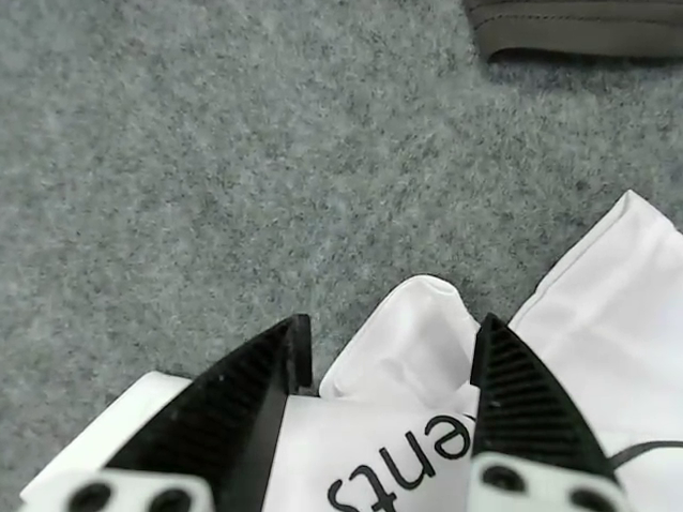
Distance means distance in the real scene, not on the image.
[INFO] spatial distance the spot at (628, 80) to the spot at (29, 96): 8.3 inches
[INFO] measured depth of the spot at (29, 96): 6.3 inches
[INFO] the spot at (276, 275) depth value: 6.6 inches
